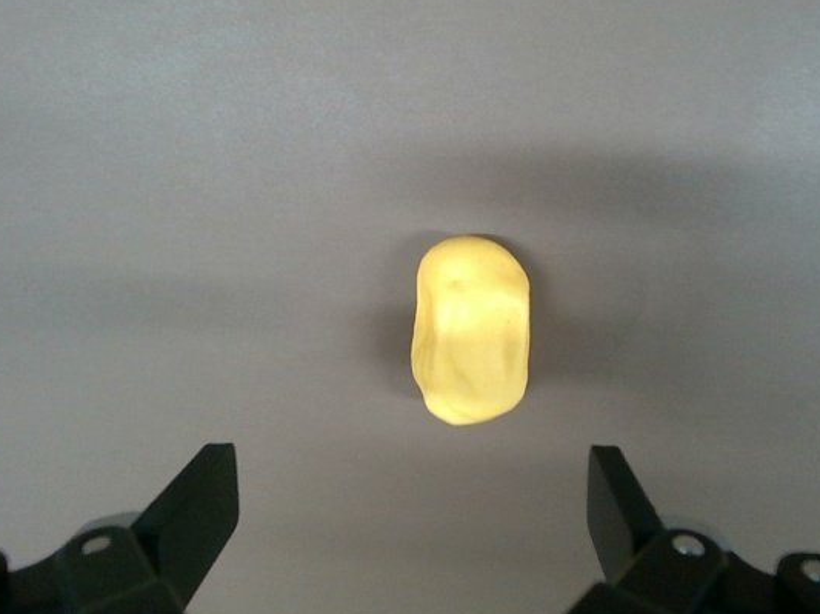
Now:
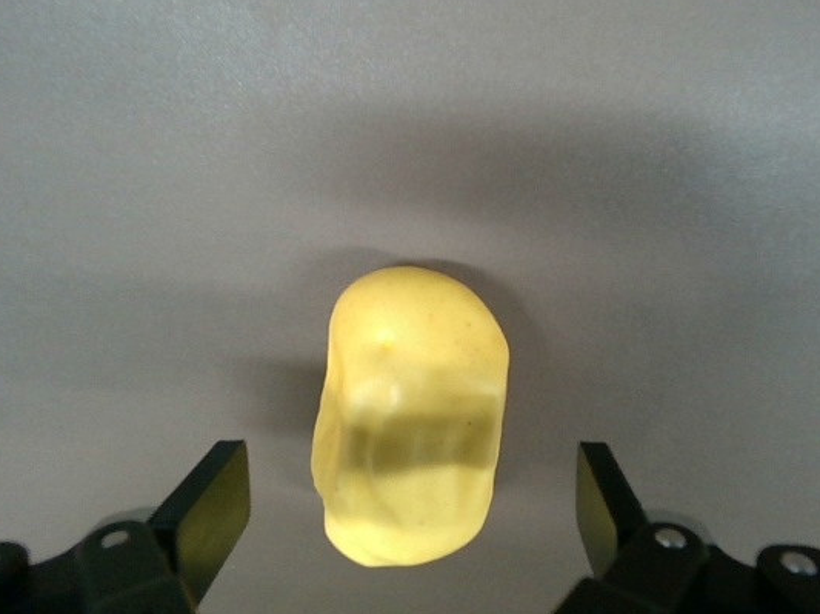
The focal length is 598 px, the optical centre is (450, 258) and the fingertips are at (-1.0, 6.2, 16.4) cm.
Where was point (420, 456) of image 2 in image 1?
[481, 345]
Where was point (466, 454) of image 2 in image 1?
[509, 342]
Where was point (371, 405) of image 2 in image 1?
[450, 317]
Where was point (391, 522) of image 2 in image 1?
[467, 387]
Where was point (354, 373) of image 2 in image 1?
[438, 298]
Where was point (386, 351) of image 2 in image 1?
[460, 286]
